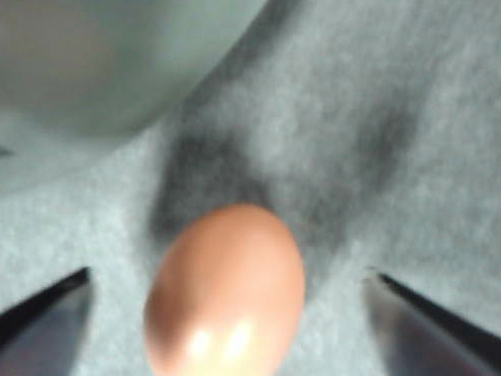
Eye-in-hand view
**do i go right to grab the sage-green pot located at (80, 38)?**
no

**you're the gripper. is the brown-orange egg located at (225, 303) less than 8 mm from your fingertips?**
no

